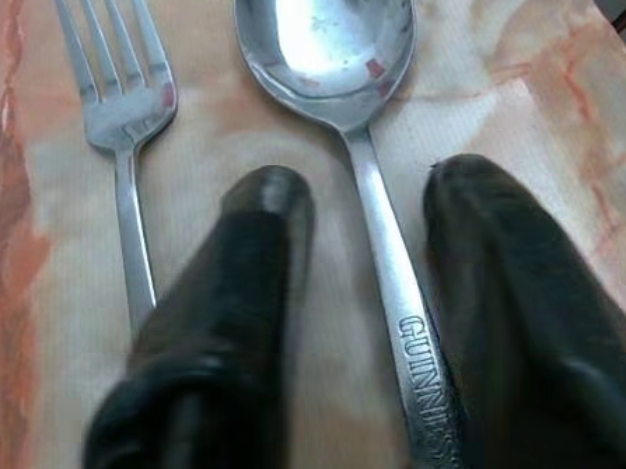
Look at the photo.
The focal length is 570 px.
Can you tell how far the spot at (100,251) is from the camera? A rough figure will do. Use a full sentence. Relative to the camera, the spot at (100,251) sits at a depth of 12 cm.
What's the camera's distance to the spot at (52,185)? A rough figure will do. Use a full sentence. The spot at (52,185) lies at roughly 14 cm from the camera.
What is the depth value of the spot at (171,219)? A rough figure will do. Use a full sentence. The camera is separated from the spot at (171,219) by 12 cm.
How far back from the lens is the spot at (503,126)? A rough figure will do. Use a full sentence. Judging by eye, the spot at (503,126) is 12 cm from the camera.
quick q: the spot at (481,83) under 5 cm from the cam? no
